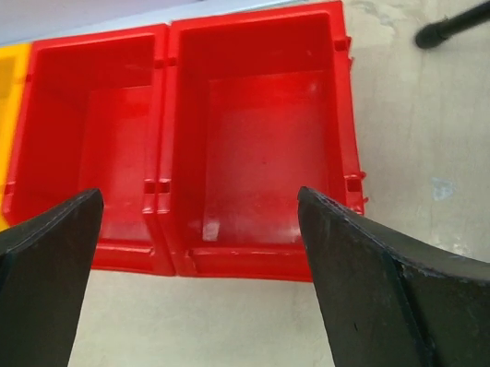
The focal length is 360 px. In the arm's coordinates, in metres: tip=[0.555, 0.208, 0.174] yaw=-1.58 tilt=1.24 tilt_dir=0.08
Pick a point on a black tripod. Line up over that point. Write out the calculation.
Black tripod: pixel (433, 34)
Spot straight below the gripper: (253, 239)
Offset right in the picture ≈ 0.149 m
Offset up in the picture ≈ 0.144 m
Picture right, in the arm's axes = (cos(yaw), sin(yaw)) = (cos(-1.58), sin(-1.58)) = (-0.009, -1.000)
Picture up, in the arm's axes = (-sin(yaw), cos(yaw)) = (1.000, -0.009)
Move = offset right × picture right + offset up × picture up = 0.149 × (-0.009, -1.000) + 0.144 × (1.000, -0.009) = (0.143, -0.150) m
Target = tip + move = (0.555, 0.208) + (0.143, -0.150) = (0.698, 0.058) m
Distance to move = √(0.143² + (-0.150)²) = 0.207 m
Already lined up (within 0.02 m)? 0.207 ≥ 0.02, so no
